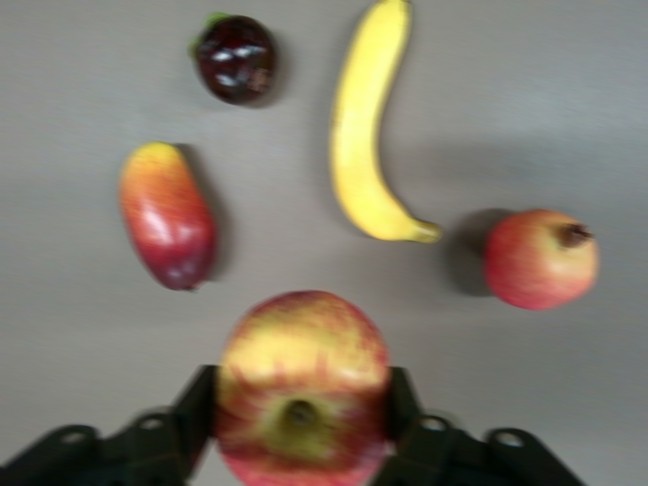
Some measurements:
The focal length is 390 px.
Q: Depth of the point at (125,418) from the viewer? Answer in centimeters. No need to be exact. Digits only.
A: 41
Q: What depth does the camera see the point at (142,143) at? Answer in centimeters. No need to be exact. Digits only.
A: 34
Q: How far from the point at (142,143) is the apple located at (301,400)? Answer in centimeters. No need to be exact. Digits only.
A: 29
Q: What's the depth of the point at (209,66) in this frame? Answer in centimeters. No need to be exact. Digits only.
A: 27
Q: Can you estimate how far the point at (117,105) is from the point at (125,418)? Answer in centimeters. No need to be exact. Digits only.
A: 31
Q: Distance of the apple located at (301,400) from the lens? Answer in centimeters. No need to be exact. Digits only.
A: 14
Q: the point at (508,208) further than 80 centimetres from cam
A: No
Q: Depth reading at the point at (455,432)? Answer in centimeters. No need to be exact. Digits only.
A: 11
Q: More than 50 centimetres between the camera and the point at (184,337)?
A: No
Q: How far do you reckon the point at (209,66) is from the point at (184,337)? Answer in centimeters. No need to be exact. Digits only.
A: 25
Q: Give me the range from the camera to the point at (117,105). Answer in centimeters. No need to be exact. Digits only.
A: 33
